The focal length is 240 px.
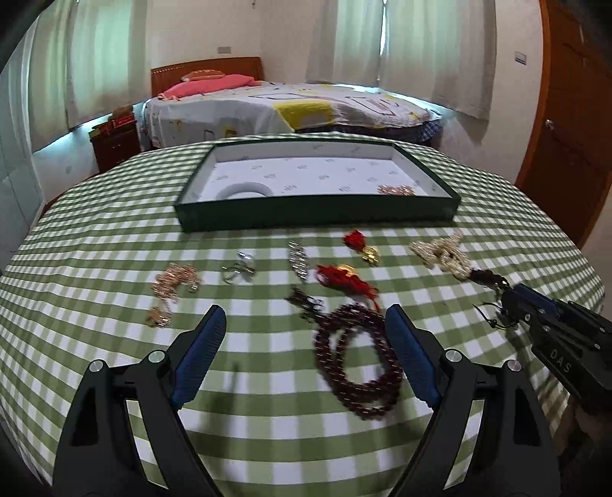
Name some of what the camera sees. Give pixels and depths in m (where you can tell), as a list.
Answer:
- white bangle (243, 190)
- dark red bead bracelet (356, 359)
- dark green tray (318, 218): 0.237 m

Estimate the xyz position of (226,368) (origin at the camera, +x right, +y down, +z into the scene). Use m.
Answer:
(-0.050, 0.076, 0.128)

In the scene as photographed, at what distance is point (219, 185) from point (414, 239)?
25.7cm

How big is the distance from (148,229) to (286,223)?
16.5 centimetres

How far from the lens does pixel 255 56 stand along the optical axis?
2.164m

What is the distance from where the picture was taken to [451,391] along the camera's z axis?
0.052m

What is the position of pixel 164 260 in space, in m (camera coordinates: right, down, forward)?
(-0.135, 0.013, 0.196)

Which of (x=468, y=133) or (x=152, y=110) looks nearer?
(x=468, y=133)

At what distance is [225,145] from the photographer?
1.189 feet

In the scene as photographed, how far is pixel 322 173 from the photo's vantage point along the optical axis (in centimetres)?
34.3

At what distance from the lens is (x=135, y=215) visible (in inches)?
9.98

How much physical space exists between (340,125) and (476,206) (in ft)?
1.834

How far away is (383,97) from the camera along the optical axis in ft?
4.201

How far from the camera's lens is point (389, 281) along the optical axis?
189 mm

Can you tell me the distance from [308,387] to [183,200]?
219 millimetres

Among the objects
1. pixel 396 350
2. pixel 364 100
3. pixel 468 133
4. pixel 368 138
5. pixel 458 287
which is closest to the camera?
pixel 396 350

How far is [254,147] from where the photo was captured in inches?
14.63

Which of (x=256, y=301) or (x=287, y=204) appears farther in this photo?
(x=287, y=204)
